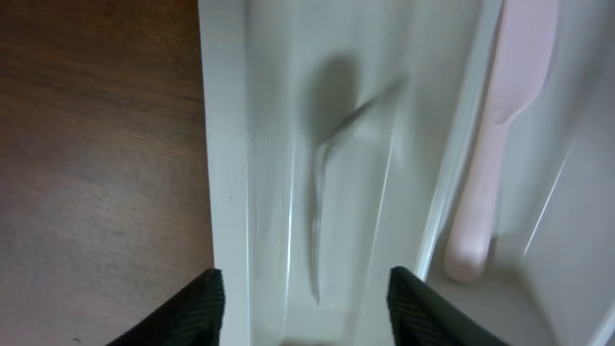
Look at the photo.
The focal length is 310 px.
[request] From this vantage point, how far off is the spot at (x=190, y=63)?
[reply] Its depth is about 16.3 centimetres.
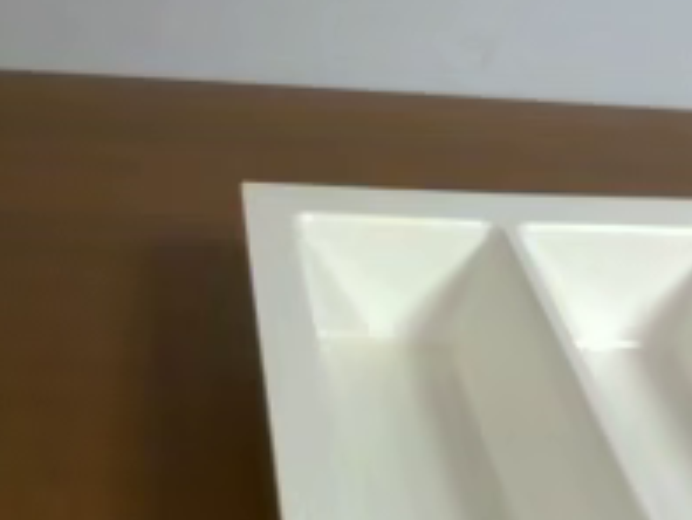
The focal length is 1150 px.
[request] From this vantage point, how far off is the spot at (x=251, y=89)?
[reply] Its depth is about 61.5 centimetres.
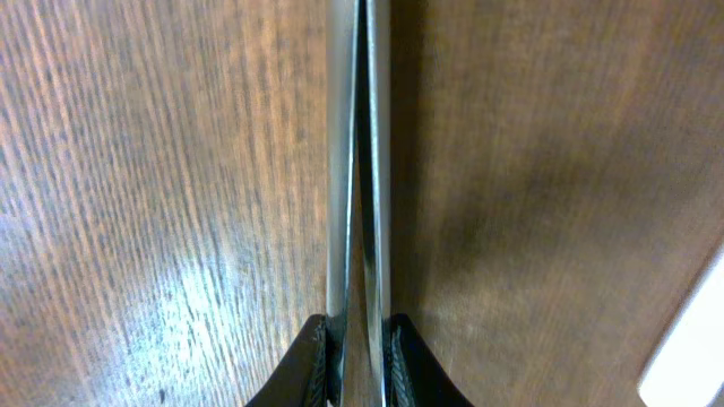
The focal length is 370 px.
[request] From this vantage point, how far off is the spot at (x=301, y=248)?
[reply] Its depth is about 9.2 centimetres.
